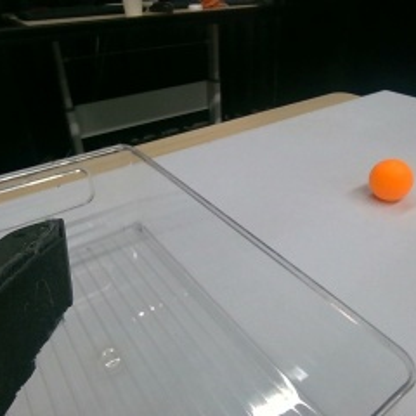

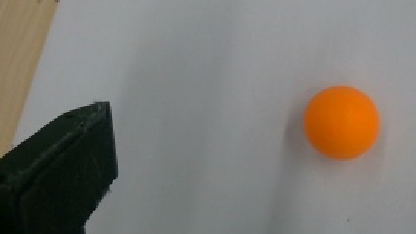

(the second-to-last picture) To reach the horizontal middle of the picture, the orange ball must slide left.
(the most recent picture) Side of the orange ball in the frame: right.
